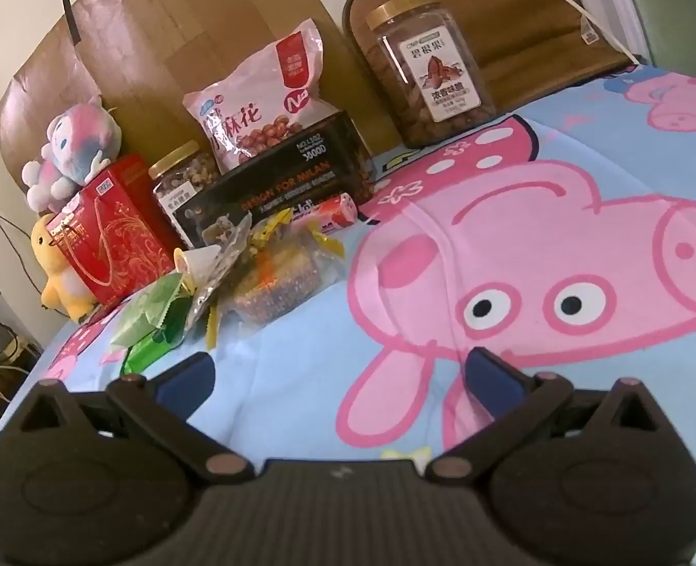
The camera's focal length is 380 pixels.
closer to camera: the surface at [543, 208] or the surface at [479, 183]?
The surface at [543, 208].

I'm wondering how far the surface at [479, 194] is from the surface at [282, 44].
Approx. 0.404 m.

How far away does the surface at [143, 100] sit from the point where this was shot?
Approx. 0.537 m.

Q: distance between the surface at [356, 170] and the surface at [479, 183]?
Approx. 0.124 m.

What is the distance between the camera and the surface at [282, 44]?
Approx. 0.472 m.

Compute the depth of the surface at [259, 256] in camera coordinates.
Approx. 0.275 m.

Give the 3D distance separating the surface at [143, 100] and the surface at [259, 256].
Approx. 0.486 m.

